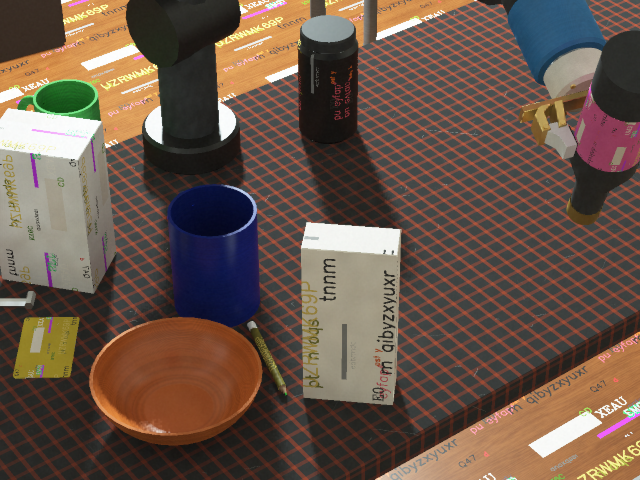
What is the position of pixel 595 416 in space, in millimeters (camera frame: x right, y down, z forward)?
(426, 273, 2471)

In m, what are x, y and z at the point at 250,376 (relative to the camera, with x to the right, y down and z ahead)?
(-0.063, 0.124, 1.457)

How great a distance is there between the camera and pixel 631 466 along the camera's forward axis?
2388mm

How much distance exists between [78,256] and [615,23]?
0.80m

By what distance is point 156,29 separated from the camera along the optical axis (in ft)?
5.42

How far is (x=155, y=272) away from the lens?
63.81 inches

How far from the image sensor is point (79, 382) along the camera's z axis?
149.4cm

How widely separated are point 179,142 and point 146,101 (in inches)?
57.23

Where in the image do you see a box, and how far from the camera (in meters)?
[350, 312], 1.404 meters

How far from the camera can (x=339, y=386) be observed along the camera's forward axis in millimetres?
1461

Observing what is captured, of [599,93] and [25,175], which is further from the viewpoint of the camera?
[25,175]

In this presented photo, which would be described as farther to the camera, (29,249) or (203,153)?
(203,153)

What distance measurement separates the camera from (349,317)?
1.41 meters

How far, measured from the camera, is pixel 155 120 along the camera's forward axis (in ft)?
5.82

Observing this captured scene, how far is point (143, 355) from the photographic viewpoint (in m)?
1.49

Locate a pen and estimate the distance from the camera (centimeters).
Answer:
(267, 357), 150.9 centimeters

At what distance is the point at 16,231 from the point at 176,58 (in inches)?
9.77

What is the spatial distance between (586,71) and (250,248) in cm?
37.0

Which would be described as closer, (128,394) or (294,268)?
(128,394)
